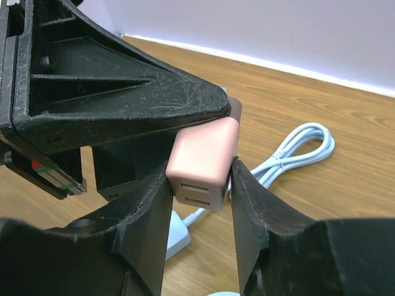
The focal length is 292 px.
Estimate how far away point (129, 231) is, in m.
0.071
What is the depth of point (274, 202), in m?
0.091
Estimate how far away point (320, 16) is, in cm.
48.3
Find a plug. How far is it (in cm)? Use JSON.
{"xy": [202, 162], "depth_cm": 12.3}
